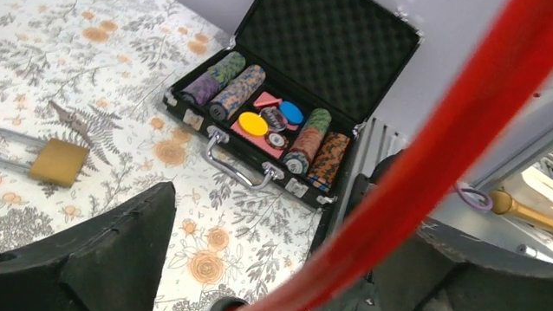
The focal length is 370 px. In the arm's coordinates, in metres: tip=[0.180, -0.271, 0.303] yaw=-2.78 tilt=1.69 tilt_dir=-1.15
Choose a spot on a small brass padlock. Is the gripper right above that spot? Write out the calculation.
Small brass padlock: at (59, 163)
Where the gripper would land: below the picture
Offset right in the picture ≈ -0.144 m
Offset up in the picture ≈ 0.202 m
Picture right, in the arm's axes = (cos(yaw), sin(yaw)) = (cos(-2.78), sin(-2.78)) = (-0.935, -0.354)
Picture up, in the arm's axes = (-sin(yaw), cos(yaw)) = (0.354, -0.935)
Move = offset right · picture right + offset up · picture up = -0.144 · (-0.935, -0.354) + 0.202 · (0.354, -0.935) = (0.206, -0.138) m
Target = tip + move = (0.180, -0.271) + (0.206, -0.138) = (0.386, -0.409) m
Distance to move = √(0.206² + (-0.138)²) = 0.248 m
Lined up (within 0.02 m)? 0.248 ≥ 0.02, so no
